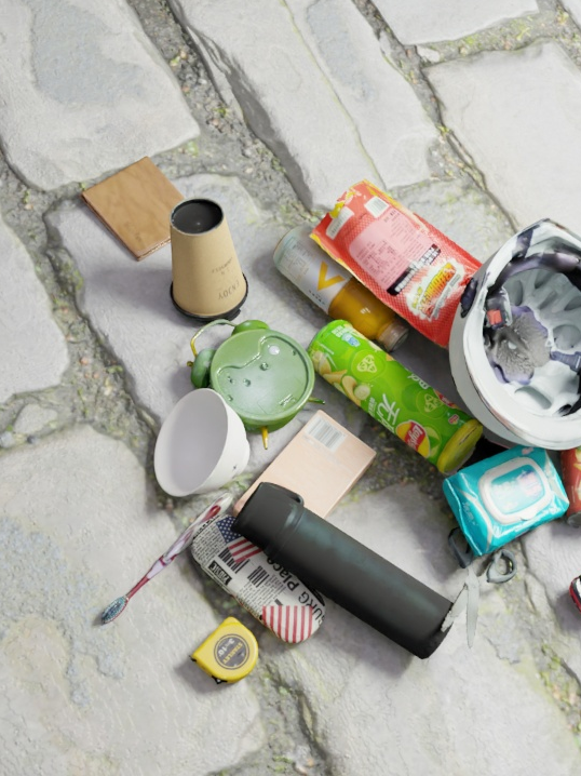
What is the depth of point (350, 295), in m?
1.166
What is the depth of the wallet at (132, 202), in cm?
122.2
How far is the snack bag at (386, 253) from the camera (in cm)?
116.9
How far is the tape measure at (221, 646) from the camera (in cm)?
99.8
